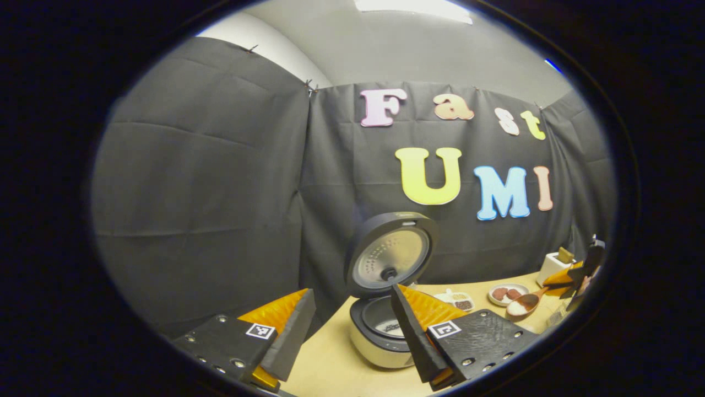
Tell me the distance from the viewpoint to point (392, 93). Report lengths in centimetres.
96.1 centimetres
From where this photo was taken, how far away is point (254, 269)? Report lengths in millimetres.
640 millimetres
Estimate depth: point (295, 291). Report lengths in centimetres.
82.6 centimetres
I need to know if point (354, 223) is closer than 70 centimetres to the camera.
nope
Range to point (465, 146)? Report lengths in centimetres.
80.7 centimetres
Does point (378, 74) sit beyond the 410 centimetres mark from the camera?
nope
